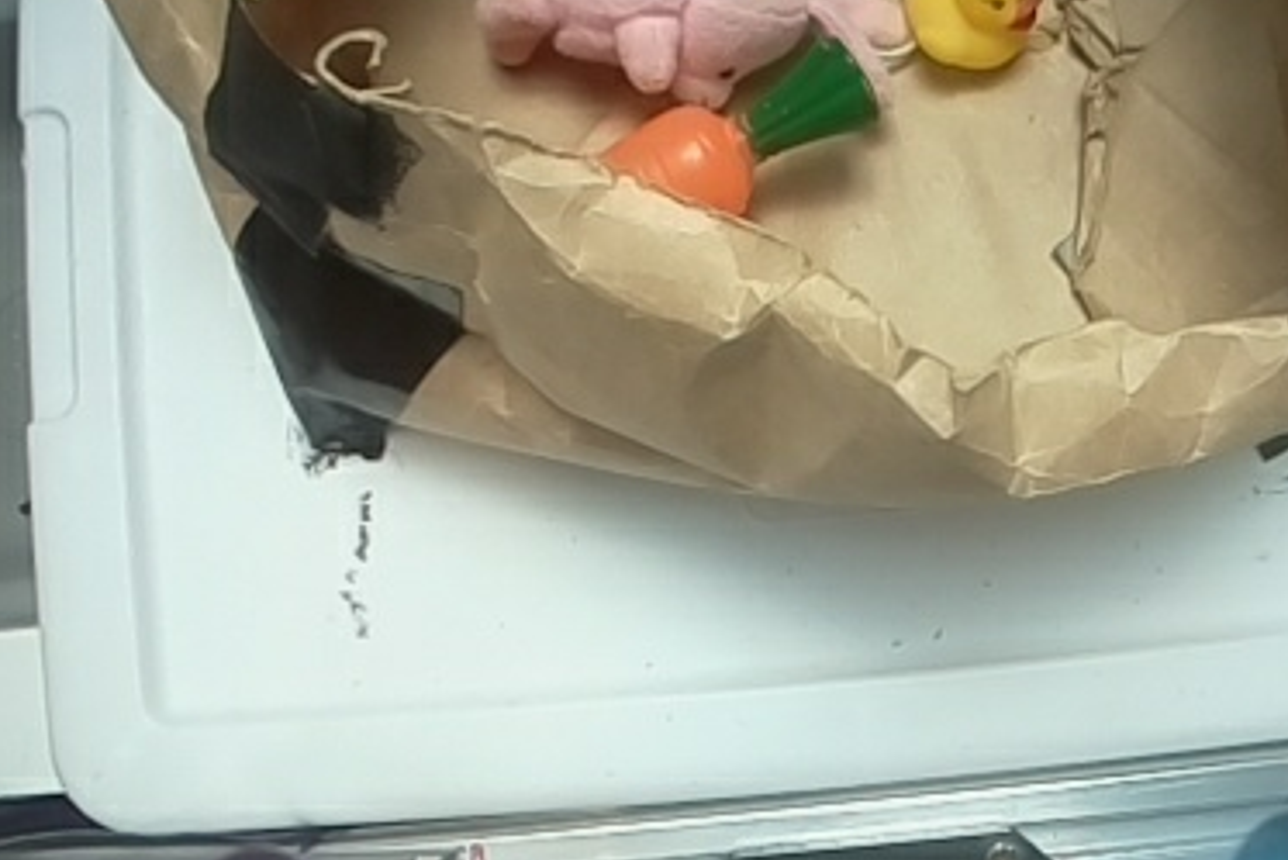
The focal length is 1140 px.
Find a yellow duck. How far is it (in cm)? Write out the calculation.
Pixel: (972, 8)
Opposite edges: (906, 5), (1037, 5)
Size in the image = 1037 - 906 = 131 px
Actual size ≈ 3.2 cm
Distance from the camera = focal length * actual size / size in the image = 1140 * 3.2 / 131 = 27.8 cm
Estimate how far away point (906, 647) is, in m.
0.283
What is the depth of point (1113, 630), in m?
0.282
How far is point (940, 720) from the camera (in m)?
0.282
